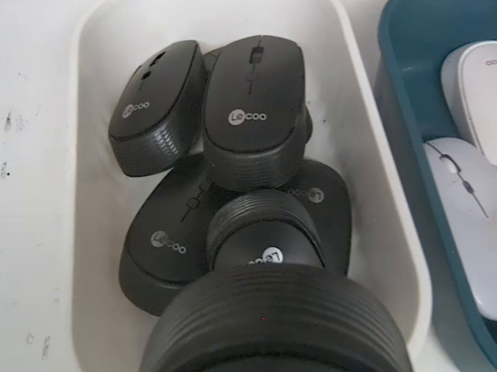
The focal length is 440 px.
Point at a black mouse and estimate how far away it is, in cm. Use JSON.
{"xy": [156, 119], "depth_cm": 25.1}
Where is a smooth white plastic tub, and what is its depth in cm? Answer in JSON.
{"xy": [212, 9], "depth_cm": 29.3}
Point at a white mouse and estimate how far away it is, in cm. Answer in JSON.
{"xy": [492, 84], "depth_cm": 28.6}
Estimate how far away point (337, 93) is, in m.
0.273
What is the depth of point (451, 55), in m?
0.311
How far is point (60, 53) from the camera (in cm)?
33.3
